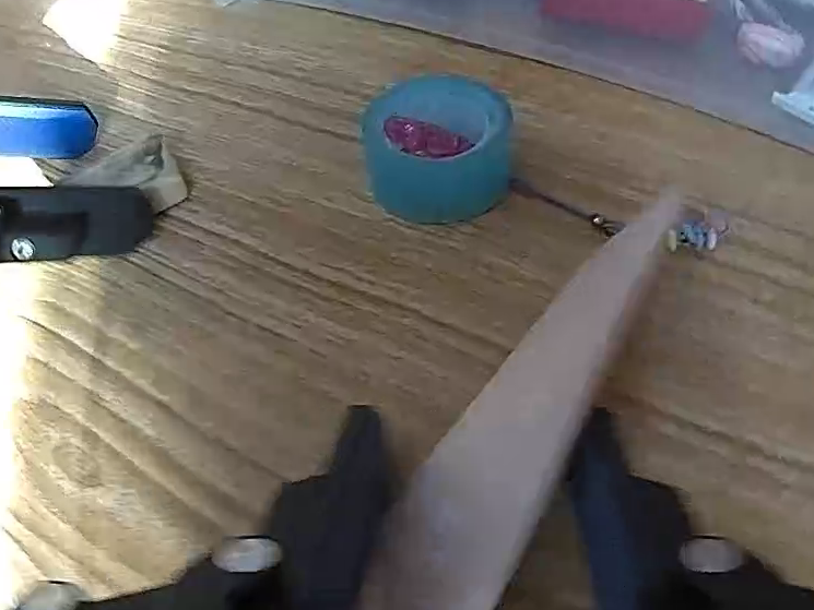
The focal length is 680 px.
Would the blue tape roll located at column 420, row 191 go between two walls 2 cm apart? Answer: no
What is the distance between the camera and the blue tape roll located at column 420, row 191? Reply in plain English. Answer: It's roughly 16 cm from the lens.
